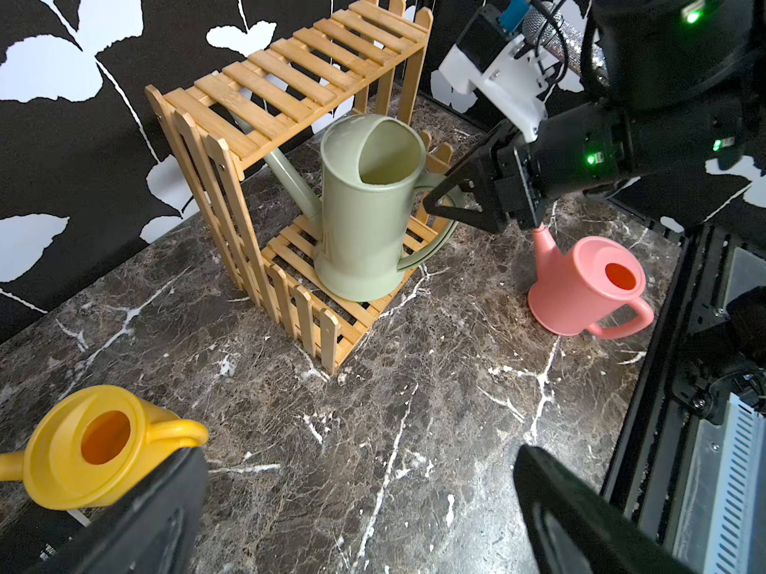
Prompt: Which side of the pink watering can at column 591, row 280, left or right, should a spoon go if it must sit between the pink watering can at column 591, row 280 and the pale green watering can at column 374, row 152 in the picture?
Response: left

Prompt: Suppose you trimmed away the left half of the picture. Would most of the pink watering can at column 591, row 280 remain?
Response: yes

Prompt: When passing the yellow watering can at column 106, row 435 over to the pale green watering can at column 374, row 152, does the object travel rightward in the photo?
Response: yes

